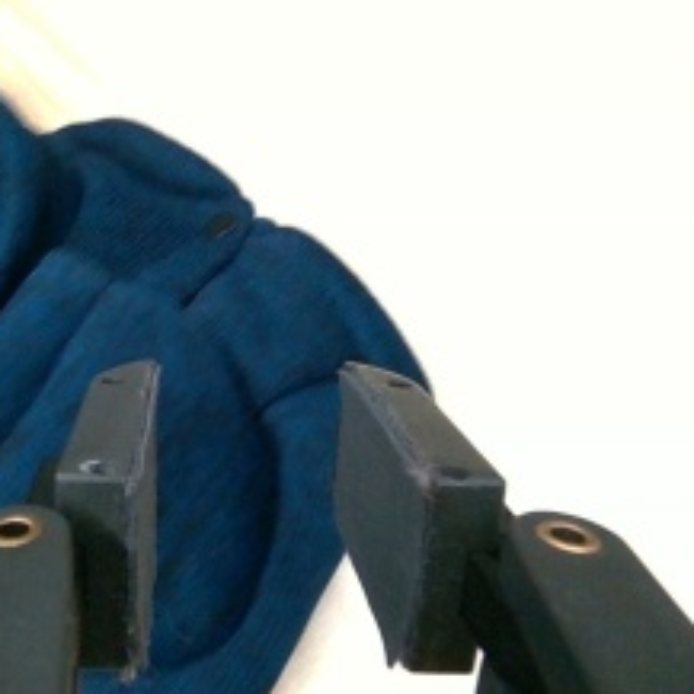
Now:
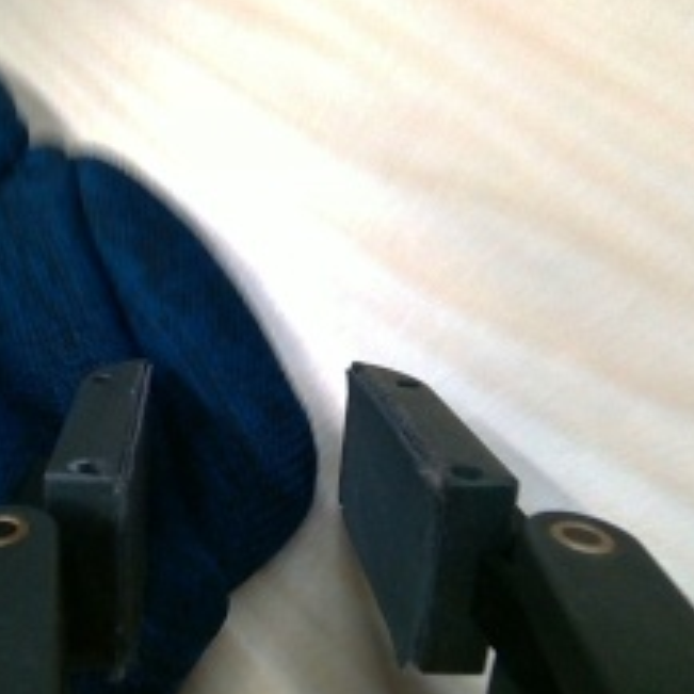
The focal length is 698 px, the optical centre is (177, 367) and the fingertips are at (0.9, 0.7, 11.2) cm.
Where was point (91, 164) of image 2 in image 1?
[284, 228]
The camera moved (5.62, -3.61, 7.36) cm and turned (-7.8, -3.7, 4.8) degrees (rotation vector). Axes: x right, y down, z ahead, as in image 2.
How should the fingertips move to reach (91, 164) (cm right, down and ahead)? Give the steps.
Same point in image 1: (284, 228)
Lens distortion: small
With the camera's turn undone = (284, 228) rotated by (7.8, 3.7, -4.8) degrees = (319, 113)
Parallax in x = 319 - 91 = 228 px
Pixels from centre = 319 - 177 = 142 px
Depth = (focal length × move right - pixels from centre × move ahead) / parallax = (698 × 5.62 - 142 × 7.36) / 228 = (3922.76 - 1045.12) / 228 = 2877.64 / 228 = 12.6 cm
Right of the camera = (x - centre x) × depth / focal length = (91 - 177) × 12.6 / 698 = -1.6 cm
Down from the camera = (y - centre y) × depth / focal length = (164 - 367) × 12.6 / 698 = -3.7 cm
From the fingertips = (right, down, depth) - fingertips = (-1.6, -3.7, 12.6) - (0.9, 0.7, 11.2) = (-2.5, -4.4, 1.4) cm
Would the fingertips close on that exact spot? no
